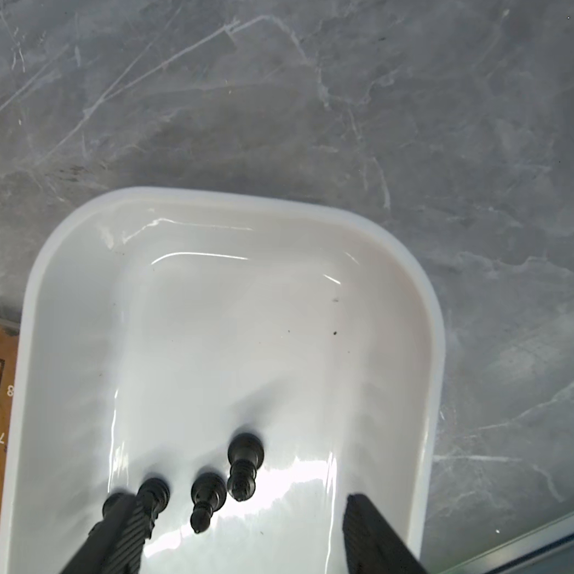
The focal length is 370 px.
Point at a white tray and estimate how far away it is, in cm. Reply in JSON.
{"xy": [219, 314], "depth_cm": 20.6}
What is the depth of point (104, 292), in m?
0.194
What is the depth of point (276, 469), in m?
0.205
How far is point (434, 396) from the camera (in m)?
0.133
